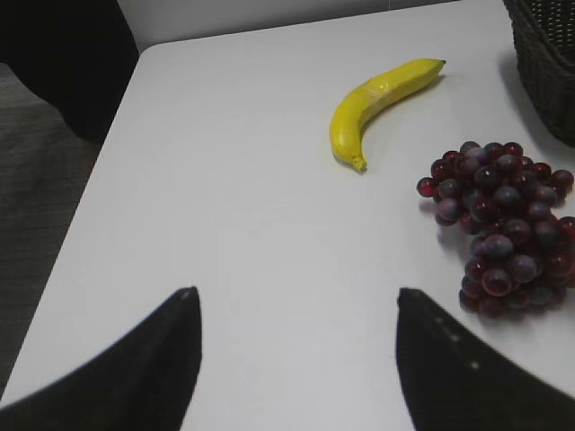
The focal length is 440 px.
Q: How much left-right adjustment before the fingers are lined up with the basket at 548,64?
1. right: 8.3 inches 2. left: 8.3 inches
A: 1
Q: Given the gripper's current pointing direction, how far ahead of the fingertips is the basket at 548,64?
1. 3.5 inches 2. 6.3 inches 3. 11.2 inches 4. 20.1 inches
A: 3
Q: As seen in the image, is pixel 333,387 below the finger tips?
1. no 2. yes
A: 2
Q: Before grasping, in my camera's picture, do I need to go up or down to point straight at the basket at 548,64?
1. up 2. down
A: 1
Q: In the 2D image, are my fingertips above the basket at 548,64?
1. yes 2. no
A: 2
